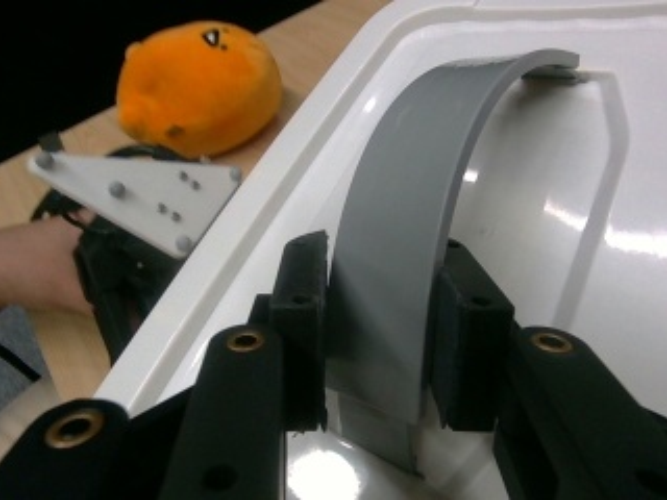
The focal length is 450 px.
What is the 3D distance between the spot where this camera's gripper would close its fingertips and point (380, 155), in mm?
30

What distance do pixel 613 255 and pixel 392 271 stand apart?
81 mm

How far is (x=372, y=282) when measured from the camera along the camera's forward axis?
0.093 m

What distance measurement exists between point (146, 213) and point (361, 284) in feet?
0.450

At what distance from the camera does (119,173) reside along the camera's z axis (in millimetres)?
195

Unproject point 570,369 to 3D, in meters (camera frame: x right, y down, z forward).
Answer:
(0.035, 0.018, 0.066)

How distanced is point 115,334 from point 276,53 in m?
0.430

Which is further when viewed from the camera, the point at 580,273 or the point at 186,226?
the point at 186,226

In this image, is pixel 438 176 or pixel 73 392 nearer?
pixel 438 176

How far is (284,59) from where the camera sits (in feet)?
1.759

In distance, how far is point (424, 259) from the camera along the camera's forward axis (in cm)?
8.6

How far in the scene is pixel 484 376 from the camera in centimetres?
7.6

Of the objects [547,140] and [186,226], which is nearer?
[547,140]

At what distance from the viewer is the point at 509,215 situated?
161 mm

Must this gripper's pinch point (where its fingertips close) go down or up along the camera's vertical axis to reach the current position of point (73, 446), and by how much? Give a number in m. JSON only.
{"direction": "down", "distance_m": 0.018}

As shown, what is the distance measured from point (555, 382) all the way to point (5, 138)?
40.99 inches

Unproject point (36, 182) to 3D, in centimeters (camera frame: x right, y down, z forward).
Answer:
(-30.0, -6.9, 45.1)

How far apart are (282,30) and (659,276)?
572mm

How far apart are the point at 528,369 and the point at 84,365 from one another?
31.1cm

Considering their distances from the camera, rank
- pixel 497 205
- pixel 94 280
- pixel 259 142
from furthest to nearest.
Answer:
pixel 259 142, pixel 94 280, pixel 497 205

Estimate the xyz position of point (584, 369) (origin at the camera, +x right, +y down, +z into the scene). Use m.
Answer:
(0.037, 0.018, 0.067)

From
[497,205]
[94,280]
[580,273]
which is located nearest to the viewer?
[580,273]

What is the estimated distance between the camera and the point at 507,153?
17.0 centimetres

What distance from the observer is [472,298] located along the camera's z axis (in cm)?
7.6

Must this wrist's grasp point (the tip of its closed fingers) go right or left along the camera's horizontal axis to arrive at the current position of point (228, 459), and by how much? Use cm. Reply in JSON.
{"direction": "left", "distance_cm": 1.9}

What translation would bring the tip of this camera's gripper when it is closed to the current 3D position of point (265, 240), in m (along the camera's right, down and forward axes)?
(-0.033, -0.010, 0.063)

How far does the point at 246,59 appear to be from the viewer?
14.82 inches
